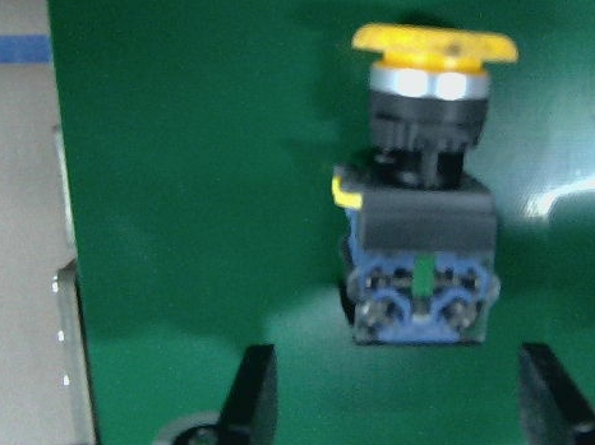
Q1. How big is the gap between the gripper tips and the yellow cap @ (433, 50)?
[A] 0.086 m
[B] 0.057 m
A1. A

